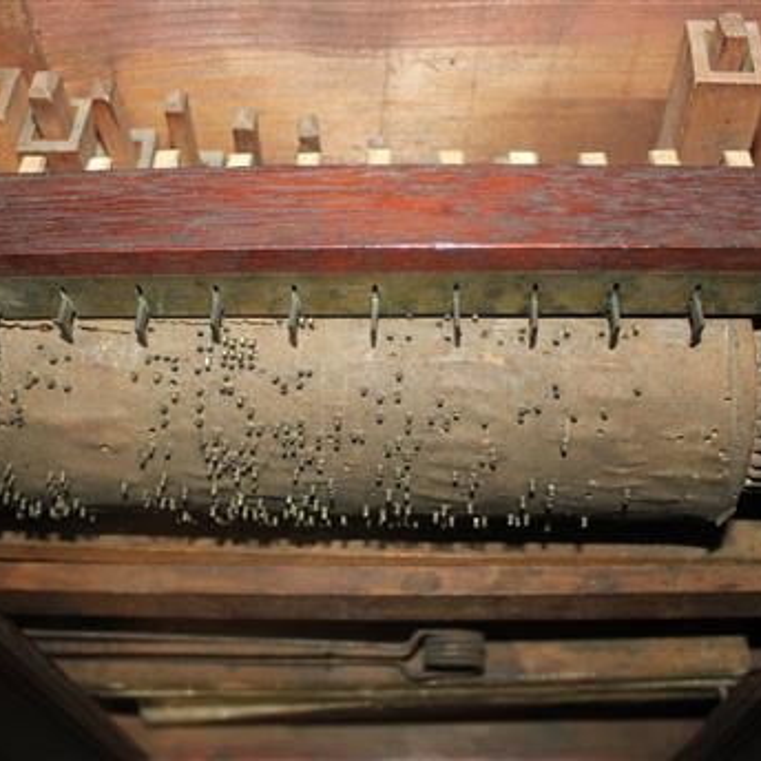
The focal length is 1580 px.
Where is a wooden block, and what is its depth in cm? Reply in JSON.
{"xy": [715, 91], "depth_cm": 76.4}
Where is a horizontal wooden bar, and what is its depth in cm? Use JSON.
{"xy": [397, 587], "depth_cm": 84.1}
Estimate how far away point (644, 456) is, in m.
0.730
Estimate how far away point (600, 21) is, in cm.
80.1
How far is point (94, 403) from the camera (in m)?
0.726
